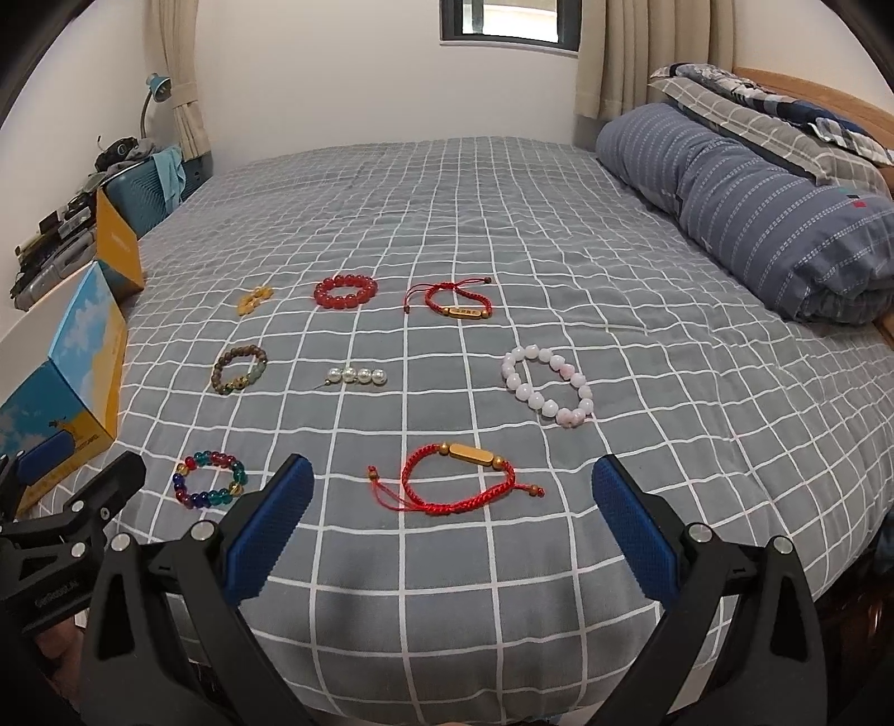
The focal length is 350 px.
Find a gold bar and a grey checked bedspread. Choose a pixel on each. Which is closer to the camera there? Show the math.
Gold bar: at (461, 452), depth ≈ 21.4 cm
Grey checked bedspread: at (507, 611), depth ≈ 14.4 cm
Comparison: 14.4 < 21.4
Closer: grey checked bedspread
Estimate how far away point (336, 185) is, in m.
0.792
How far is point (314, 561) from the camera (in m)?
0.157
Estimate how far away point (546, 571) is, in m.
0.158
